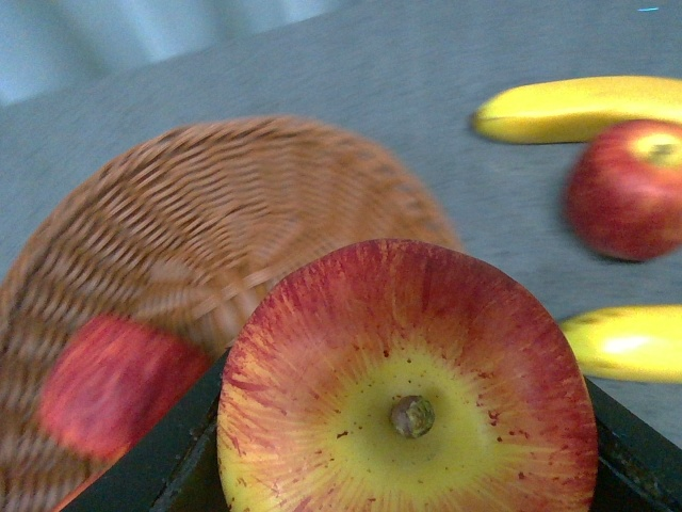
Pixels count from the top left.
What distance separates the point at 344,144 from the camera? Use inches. approx. 9.1in
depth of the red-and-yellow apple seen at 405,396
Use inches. approx. 2.7in
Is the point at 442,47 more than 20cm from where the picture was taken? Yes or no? yes
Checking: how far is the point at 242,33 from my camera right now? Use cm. approx. 43.1cm
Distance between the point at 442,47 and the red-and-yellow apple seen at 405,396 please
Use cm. approx. 37.0cm
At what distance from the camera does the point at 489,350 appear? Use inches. approx. 2.6in
